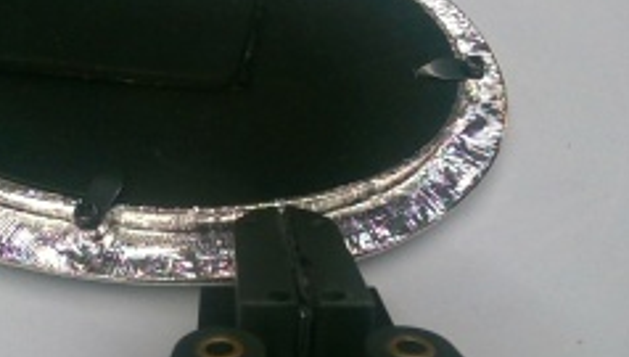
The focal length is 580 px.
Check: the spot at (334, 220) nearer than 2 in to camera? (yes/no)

no

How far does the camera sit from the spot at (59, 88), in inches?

about 4.4 in

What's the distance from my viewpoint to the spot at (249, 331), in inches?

about 2.8 in

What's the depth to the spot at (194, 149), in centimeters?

about 10.6 cm

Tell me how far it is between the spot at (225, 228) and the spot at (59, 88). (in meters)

about 0.049 m

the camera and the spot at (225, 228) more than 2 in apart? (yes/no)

yes

